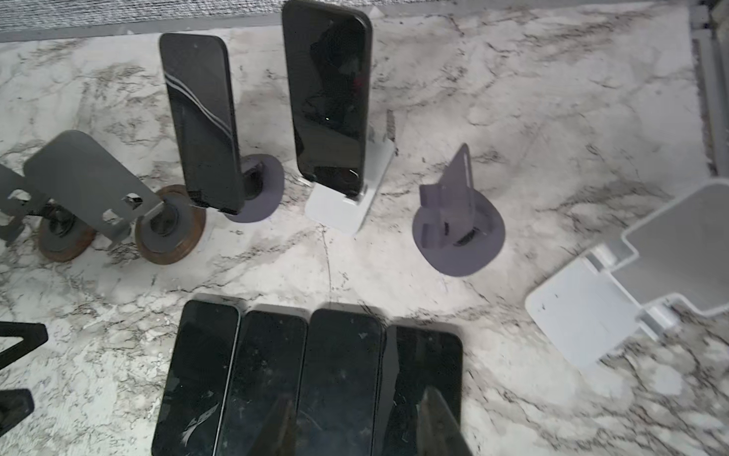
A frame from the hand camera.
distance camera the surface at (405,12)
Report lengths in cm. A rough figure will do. 44 centimetres
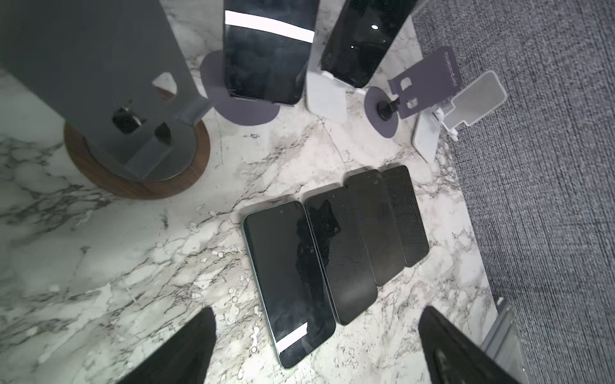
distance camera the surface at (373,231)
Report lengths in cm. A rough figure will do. 30 centimetres
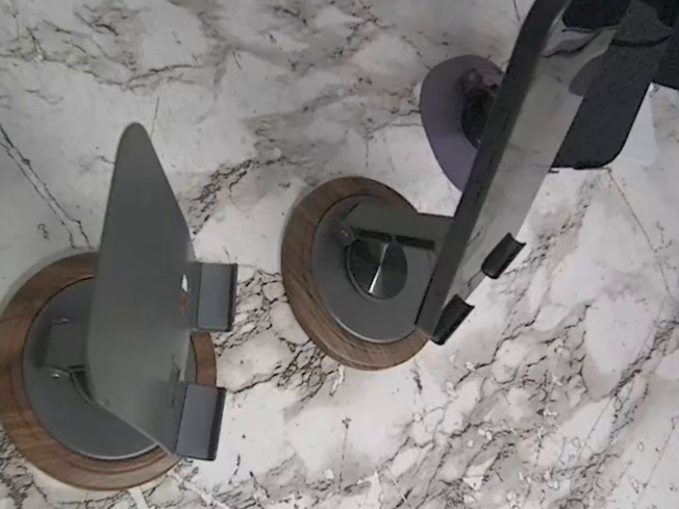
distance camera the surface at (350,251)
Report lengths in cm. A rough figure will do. 35 centimetres
